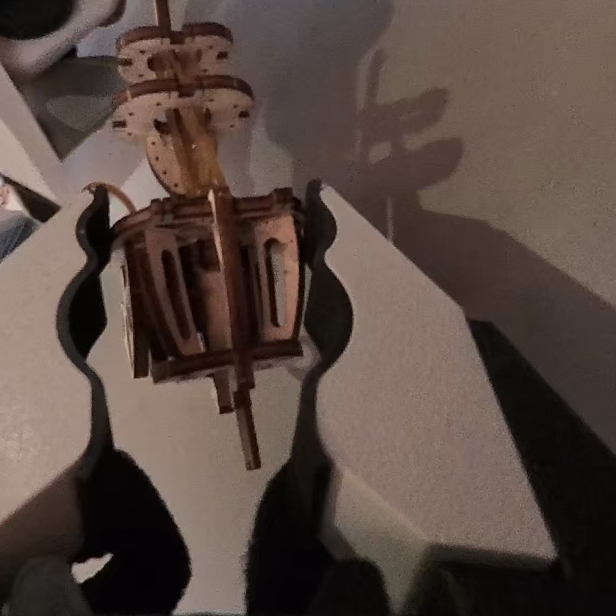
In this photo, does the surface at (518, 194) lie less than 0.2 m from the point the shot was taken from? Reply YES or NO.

YES.

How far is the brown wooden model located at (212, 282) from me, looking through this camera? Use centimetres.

12.3

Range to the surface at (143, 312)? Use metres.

0.122

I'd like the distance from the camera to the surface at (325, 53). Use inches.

7.7

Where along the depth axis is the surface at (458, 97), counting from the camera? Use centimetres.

15.8

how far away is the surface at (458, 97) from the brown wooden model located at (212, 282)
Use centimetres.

8.5

